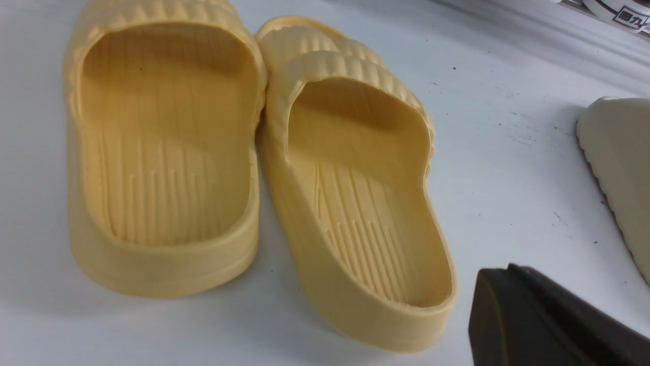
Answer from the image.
how far away is pixel 328,152 from the camera in this shot
A. 272 mm B. 132 mm
=> A
does the camera sit more than 400 mm from pixel 414,267
A. Yes B. No
=> B
Can you tell how far pixel 65,217 is from the camera?
A. 647 mm B. 208 mm C. 443 mm D. 304 mm
=> B
Pick the farther one: pixel 160,125 or pixel 635,254.
A. pixel 160,125 B. pixel 635,254
=> B
How much distance separates the camera from pixel 18,316?
A. 125 mm B. 344 mm C. 246 mm D. 175 mm
=> D
